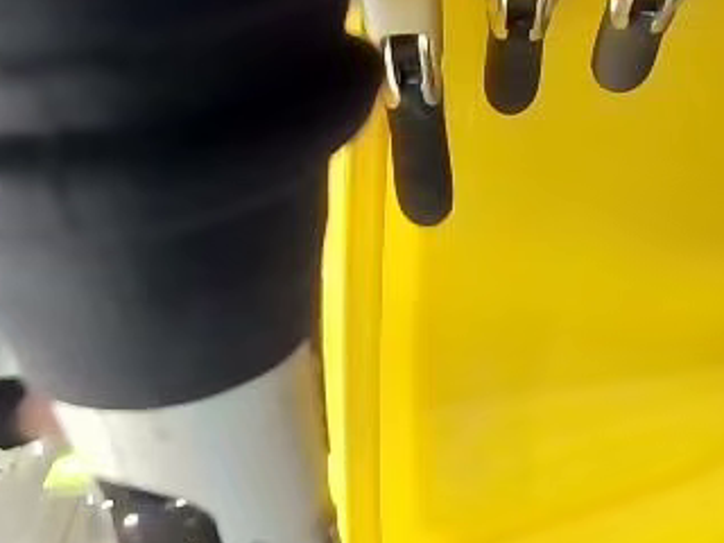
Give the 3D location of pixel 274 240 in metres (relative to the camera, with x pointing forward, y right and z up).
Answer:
(0.058, -0.007, 0.003)

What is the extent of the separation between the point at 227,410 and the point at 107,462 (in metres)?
0.01

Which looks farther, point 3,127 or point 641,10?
point 641,10

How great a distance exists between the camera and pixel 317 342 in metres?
0.07

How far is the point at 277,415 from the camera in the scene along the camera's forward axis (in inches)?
2.61

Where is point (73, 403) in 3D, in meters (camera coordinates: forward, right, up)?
(0.058, -0.024, -0.011)

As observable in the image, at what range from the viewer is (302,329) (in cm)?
6.5

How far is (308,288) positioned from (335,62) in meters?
0.02

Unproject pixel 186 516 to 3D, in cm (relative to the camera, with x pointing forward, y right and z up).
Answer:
(6.6, -1.6, -2.3)

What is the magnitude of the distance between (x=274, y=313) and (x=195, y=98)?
20 mm

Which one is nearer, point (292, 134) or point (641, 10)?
point (292, 134)

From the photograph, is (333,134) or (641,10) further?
(641,10)

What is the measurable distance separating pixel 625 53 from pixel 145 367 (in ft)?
0.44

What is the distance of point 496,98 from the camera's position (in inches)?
6.18

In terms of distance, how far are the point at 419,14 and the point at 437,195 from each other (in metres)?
0.05

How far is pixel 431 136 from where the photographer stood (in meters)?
0.15

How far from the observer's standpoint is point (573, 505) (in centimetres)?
24.2

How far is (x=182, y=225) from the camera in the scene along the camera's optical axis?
0.05m

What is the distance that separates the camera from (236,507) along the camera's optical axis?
0.224 ft

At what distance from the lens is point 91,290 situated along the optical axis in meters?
0.05
